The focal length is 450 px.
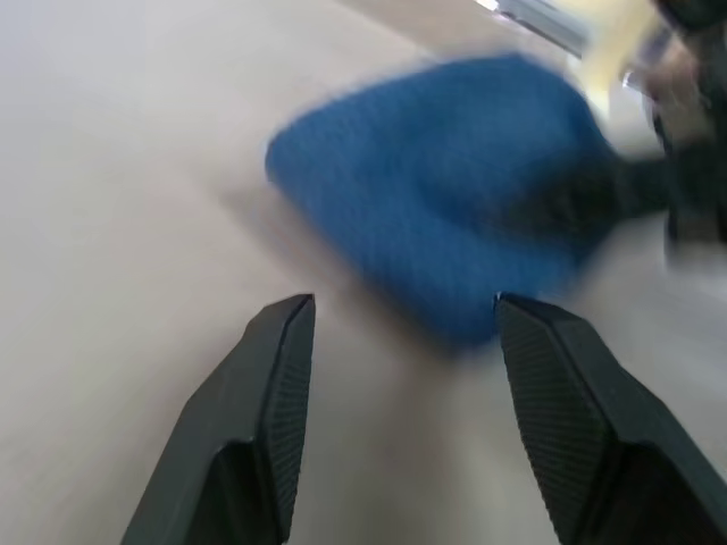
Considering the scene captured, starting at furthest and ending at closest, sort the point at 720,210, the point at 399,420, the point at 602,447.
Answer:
1. the point at 720,210
2. the point at 399,420
3. the point at 602,447

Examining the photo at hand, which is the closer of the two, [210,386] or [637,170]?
[210,386]

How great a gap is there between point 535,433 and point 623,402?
1.9cm

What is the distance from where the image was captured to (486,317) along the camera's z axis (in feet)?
0.39

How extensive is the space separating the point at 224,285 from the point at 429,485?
0.206ft

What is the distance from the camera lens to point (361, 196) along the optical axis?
0.403ft

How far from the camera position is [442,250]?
12.3 cm

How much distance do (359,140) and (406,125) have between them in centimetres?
1.4

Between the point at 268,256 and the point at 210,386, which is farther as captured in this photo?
the point at 268,256

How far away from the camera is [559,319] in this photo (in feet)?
0.26

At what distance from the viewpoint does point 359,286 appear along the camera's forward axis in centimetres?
12.4

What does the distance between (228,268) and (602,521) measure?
0.09 meters

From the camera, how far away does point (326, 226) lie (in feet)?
0.40

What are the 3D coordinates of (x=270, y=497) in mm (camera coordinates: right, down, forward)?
(-13, 31, 62)

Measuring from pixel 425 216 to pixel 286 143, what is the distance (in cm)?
4.4

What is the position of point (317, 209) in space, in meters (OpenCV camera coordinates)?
(-0.013, -0.018, 0.125)

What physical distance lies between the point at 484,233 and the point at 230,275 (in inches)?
2.85

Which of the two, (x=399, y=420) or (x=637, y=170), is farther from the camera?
(x=637, y=170)

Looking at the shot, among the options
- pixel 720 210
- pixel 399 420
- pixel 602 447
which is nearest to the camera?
pixel 602 447

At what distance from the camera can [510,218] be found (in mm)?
135

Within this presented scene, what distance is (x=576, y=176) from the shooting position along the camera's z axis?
138 mm

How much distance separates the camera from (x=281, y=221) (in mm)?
131

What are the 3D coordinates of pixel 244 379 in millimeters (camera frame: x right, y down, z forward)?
(-18, 16, 68)
